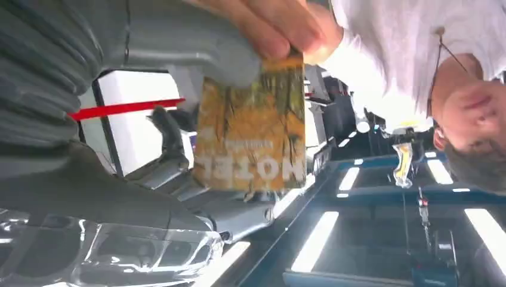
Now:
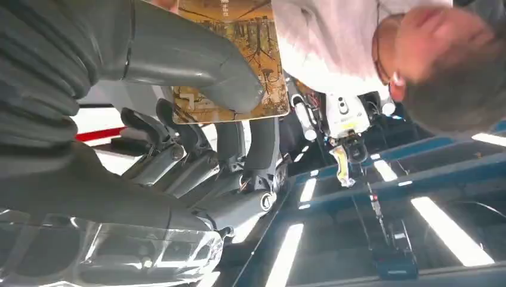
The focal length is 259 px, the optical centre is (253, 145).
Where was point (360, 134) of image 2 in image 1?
[419, 133]
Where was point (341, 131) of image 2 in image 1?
[397, 127]
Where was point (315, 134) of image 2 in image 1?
[368, 127]
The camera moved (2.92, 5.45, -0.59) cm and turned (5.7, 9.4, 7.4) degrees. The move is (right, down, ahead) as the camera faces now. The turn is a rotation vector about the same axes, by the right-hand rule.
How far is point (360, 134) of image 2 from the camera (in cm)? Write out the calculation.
Same point in image 1: (419, 133)
Lens distortion: small
Corrected for the turn = (419, 133) rotated by (-5.7, -9.4, -7.4) degrees = (363, 142)
Parallax in y = 142 − 134 = 8 px, too small to triangulate
Estimated depth ≈ 213.7 cm
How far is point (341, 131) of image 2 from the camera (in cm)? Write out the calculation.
Same point in image 1: (397, 127)
Lens distortion: small
Corrected for the turn = (397, 127) rotated by (-5.7, -9.4, -7.4) degrees = (344, 139)
Parallax in y = 139 − 131 = 8 px, too small to triangulate
Estimated depth ≈ 208.2 cm
